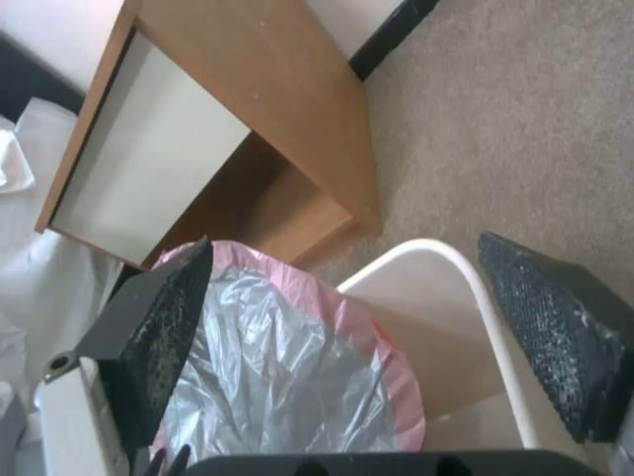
Check whether the distance from the camera to pixel 129,243 exceeds 100 cm. no
depth from camera for pixel 471,164
Use centimetres. around 51.5 cm
For this image, determine the depth of pixel 164,129. Use centimetres. around 41.6 cm
pixel 461,209 further than 110 cm from cam no
What distance is pixel 156,204 from the camera at? Use centimetres. around 51.1 cm
From the camera, how far is pixel 502,108? Use centimetres. around 50.7 cm
Pixel 461,209 from pixel 502,108, distance? Use centimetres. around 14.0 cm
